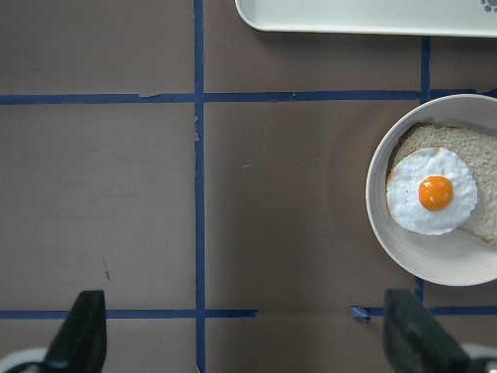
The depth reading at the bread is 47.7 cm.
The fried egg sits 37.6 cm from the gripper's fingertips.
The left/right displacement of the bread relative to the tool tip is 28.4 cm right.
